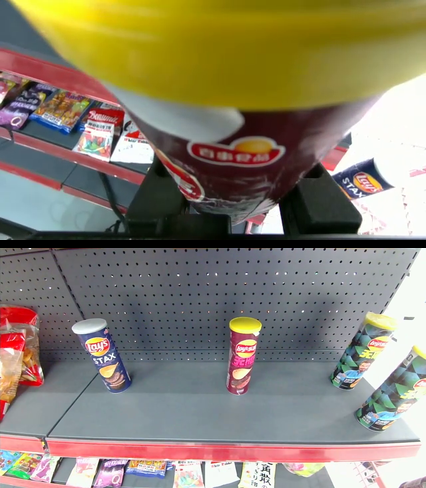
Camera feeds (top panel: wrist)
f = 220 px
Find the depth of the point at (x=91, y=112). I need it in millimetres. Around 740 mm
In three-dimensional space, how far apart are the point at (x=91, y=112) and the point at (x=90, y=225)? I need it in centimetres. Around 58.8 cm
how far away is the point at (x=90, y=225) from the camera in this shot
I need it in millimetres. Around 1001 mm
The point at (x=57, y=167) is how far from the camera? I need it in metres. Around 1.065 m
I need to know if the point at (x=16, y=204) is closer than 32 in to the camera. No
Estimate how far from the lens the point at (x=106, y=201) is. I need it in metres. Around 1.013 m
